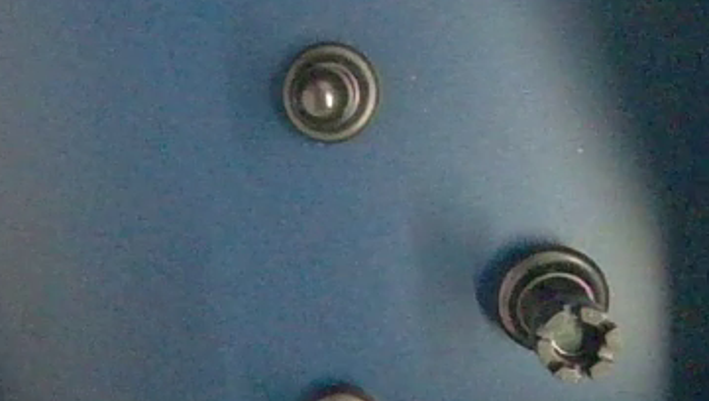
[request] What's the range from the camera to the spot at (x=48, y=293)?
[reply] around 146 millimetres
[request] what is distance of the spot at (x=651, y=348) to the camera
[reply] around 144 millimetres
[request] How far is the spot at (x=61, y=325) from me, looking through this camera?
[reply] around 147 millimetres
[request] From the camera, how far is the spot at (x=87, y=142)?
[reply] around 142 millimetres
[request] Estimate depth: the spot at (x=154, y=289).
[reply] around 145 millimetres
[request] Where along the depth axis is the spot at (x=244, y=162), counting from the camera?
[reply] around 142 millimetres
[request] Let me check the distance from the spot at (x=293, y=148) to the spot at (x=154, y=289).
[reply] around 35 millimetres
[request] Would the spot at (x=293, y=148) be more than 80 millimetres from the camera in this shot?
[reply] yes
